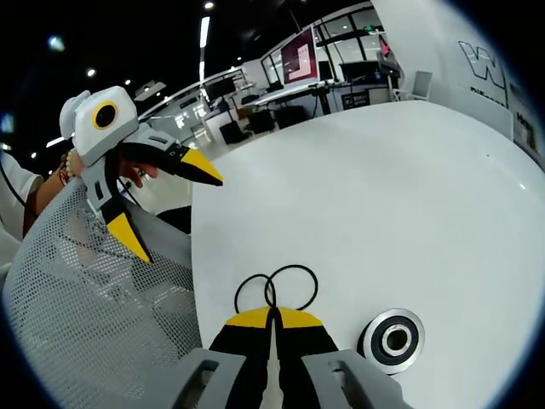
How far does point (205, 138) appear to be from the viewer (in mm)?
4076

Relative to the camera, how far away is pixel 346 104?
1577 mm

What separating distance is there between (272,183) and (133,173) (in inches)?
8.10

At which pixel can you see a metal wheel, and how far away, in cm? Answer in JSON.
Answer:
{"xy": [392, 338], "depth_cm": 6.9}

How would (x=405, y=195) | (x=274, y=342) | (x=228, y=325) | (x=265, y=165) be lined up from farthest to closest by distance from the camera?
(x=265, y=165)
(x=405, y=195)
(x=274, y=342)
(x=228, y=325)

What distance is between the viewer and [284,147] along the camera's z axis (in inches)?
14.54

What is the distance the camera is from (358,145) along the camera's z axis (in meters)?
0.29

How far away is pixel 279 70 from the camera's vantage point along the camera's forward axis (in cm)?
381.8

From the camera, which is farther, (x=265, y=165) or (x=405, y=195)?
(x=265, y=165)

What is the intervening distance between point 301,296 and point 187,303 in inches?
5.00

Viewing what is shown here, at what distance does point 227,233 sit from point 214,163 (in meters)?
0.31

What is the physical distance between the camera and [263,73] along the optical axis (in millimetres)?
3942

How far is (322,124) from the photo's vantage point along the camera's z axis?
43.8 centimetres

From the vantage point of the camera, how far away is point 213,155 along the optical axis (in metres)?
3.09

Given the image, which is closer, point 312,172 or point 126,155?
point 126,155

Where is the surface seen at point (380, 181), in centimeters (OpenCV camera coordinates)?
(13.6, -5.0, 19.8)

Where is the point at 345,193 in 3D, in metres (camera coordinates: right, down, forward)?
(0.085, -0.031, 0.200)

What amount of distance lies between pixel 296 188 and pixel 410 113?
1.811 ft
